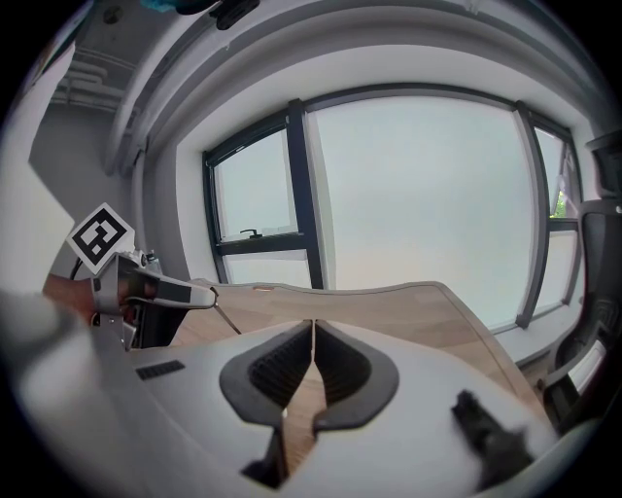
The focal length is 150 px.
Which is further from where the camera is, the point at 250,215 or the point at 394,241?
the point at 250,215

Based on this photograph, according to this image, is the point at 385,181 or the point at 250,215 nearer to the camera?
the point at 385,181

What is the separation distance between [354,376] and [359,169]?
0.90m

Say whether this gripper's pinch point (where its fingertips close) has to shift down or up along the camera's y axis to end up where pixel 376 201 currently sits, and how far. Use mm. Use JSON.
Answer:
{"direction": "up", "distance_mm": 312}

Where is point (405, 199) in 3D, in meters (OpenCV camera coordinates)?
(0.506, -0.265, 0.704)

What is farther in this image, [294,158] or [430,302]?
[294,158]

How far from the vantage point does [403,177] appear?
0.68 m

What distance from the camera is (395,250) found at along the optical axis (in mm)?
774

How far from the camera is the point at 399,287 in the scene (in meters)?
0.43

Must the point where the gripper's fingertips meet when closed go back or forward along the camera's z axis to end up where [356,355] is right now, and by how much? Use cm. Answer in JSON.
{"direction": "back", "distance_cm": 4.0}

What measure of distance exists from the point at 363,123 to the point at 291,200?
2.164 feet

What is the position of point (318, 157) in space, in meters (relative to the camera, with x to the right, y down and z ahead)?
(0.031, -0.555, 0.810)

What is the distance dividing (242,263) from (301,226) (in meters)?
0.66

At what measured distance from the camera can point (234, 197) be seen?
105.5 cm

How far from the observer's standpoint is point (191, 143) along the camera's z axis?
2.704ft

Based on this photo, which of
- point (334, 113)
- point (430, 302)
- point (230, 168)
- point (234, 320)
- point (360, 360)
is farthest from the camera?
point (230, 168)

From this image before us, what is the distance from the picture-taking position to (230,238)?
1.15 metres

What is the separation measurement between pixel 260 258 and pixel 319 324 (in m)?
1.04

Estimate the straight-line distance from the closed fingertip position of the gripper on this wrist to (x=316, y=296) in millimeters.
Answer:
386

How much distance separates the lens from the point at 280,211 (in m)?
0.96

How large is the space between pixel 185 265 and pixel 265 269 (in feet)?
2.11

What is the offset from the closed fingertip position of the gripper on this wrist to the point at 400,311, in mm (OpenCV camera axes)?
(226, 105, 212)

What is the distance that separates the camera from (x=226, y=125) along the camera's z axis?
0.78 meters

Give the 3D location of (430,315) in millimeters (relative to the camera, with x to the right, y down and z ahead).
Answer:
(275, 159, 274)

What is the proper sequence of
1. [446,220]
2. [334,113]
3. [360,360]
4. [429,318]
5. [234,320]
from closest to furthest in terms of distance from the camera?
[360,360] < [429,318] < [234,320] < [446,220] < [334,113]

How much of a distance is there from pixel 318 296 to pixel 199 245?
1092mm

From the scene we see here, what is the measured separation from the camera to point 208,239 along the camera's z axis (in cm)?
109.5
